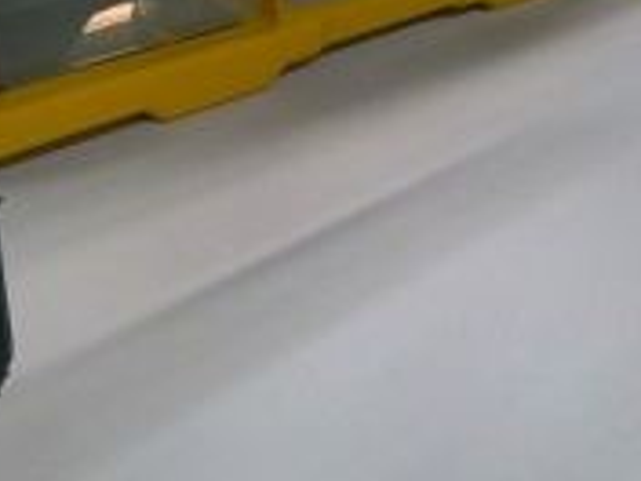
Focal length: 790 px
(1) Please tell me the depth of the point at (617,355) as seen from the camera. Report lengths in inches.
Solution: About 8.8 in.
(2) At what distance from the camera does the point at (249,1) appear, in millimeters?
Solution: I'd say 312 mm.
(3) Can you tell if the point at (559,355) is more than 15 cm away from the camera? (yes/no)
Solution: yes
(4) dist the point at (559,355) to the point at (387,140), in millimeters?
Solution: Somewhere around 112 mm.
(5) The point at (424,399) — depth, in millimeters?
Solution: Around 208 mm.
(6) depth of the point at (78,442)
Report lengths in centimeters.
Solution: About 19.2 cm from the camera.
